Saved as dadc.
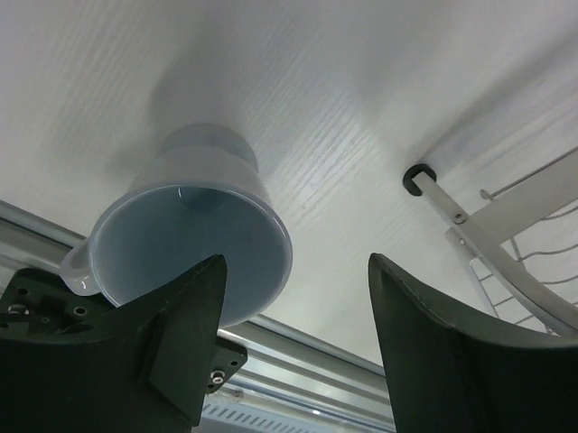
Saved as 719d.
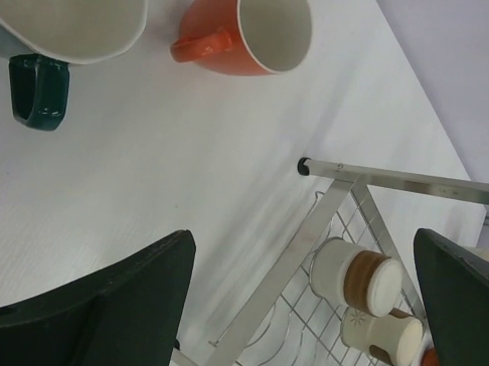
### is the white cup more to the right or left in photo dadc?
Left

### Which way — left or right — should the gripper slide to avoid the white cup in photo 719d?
Left

